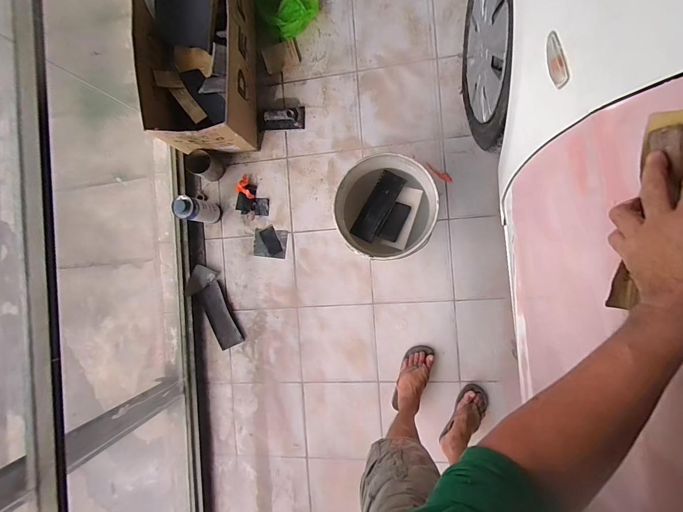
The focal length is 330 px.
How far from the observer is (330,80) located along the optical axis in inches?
51.27

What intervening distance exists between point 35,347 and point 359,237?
3.016ft

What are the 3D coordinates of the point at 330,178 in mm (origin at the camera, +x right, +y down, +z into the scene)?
(-43, -314, 1310)

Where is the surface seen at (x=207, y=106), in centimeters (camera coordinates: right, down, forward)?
(-49.7, -55.5, 120.4)

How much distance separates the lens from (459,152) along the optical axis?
1221mm

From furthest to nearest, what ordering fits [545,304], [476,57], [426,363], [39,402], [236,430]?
[236,430] > [426,363] > [476,57] > [39,402] > [545,304]

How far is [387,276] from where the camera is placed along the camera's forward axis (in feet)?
4.223

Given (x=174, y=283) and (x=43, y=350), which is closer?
(x=43, y=350)

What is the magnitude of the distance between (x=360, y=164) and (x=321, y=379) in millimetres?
880

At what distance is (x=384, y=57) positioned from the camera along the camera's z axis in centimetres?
127.4

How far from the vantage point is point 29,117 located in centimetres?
80.2

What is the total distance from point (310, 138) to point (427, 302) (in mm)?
806

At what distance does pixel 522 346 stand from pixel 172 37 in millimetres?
1566

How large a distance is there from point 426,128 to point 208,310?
117.5 cm

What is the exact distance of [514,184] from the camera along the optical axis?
75.4 cm

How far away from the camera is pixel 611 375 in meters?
0.287

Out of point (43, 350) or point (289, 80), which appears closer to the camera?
point (43, 350)

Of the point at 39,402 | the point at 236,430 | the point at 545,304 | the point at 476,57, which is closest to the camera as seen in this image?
the point at 545,304

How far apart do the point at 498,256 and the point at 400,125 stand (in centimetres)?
62.5

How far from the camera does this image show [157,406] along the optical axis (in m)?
1.279

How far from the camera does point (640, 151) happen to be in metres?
0.379

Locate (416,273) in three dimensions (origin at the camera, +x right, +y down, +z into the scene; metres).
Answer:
(0.293, 0.068, 1.269)

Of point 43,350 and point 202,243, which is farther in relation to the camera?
point 202,243
